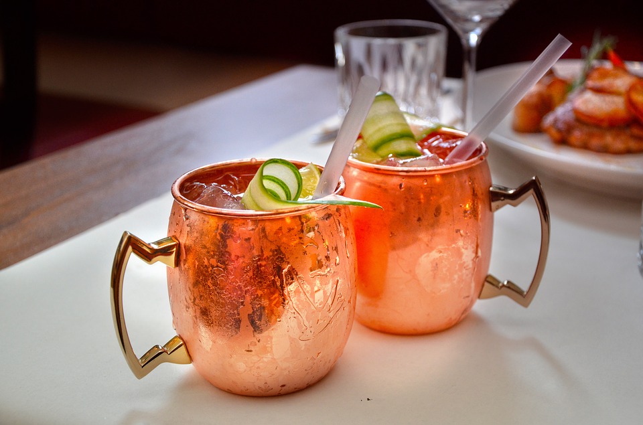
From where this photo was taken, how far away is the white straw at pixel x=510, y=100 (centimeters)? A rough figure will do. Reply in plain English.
Around 50 cm.

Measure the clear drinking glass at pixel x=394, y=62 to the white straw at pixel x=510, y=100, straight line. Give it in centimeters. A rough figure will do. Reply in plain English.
I get 39 cm.

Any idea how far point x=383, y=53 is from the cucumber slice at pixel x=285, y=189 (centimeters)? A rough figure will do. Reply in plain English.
43 cm or so.

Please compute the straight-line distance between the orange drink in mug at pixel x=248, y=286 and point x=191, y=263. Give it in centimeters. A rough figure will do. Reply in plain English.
roughly 3 cm

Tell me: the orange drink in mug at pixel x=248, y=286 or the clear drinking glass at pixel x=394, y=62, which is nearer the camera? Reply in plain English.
That would be the orange drink in mug.

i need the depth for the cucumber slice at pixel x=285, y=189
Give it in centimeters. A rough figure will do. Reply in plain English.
Estimated at 46 cm.

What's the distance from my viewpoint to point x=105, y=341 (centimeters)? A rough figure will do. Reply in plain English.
The camera is 54 cm from point x=105, y=341.

